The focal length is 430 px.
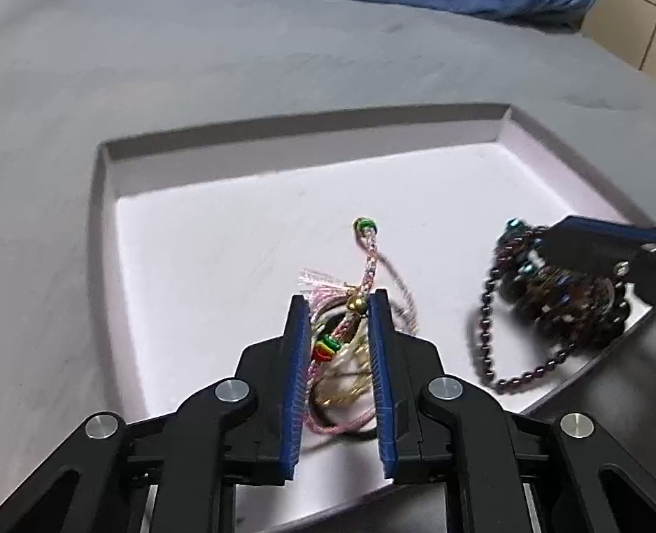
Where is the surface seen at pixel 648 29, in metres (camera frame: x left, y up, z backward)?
(-1.145, 0.790, -1.036)

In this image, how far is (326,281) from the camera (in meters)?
0.199

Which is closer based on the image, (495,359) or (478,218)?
(495,359)

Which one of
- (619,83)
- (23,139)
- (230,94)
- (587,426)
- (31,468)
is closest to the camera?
(587,426)

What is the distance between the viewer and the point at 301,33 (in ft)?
1.529

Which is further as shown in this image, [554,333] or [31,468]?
[554,333]

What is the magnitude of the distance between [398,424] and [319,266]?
0.133 meters

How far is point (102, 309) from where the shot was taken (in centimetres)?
13.8

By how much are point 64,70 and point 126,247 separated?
259 millimetres

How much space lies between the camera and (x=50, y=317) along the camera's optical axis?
161 mm

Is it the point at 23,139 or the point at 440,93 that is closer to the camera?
the point at 23,139

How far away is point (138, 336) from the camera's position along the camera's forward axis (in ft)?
0.532

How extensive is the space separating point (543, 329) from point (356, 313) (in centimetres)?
9.5

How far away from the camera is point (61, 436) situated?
12.8cm

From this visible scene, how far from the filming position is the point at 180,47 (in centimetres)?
38.6

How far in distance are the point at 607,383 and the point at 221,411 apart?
18.5 centimetres

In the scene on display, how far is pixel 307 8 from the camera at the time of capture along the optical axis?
57.1 cm

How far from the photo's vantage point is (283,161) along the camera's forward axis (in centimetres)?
24.6

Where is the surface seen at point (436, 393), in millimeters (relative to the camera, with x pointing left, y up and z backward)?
(-21, -25, -80)

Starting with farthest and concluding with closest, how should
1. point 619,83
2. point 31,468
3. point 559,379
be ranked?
point 619,83
point 559,379
point 31,468

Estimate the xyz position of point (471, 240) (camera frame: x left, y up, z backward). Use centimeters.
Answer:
(-8.0, 1.3, -23.3)

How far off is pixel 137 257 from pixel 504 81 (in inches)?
18.11

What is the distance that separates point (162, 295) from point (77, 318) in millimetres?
41
